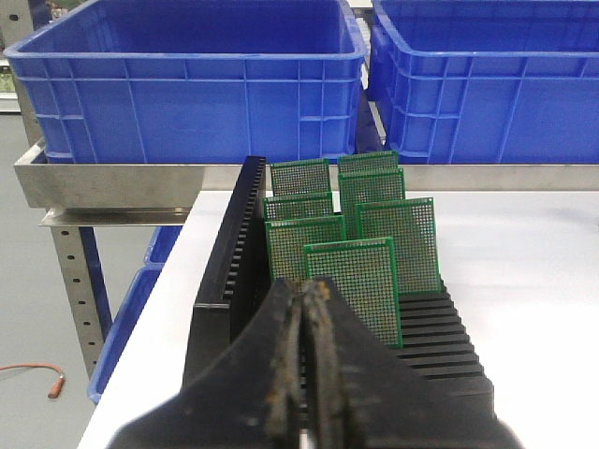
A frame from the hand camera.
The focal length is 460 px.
1. camera to the spot at pixel 65,70 distance pls
In cm, please.
53.5 centimetres.
2. How far back from the lens is the spot at pixel 204,59, in cm?
53.0 centimetres.
3. Need the farther of the spot at pixel 95,377 and the black slotted rack located at 230,267 from the camera.
The spot at pixel 95,377.
4. Hey, which is nearer the camera, the spot at pixel 435,339 or the spot at pixel 69,176?
The spot at pixel 435,339.
5. What's the z-distance of the spot at pixel 444,123 from the camera, in cm?
58.6 centimetres.
6. Can you tell how far the spot at pixel 451,329 is from the camera, in cm?
32.5 centimetres.
7. what is distance between the spot at pixel 204,59 and the spot at pixel 95,377
In cm, please.
60.6 centimetres.
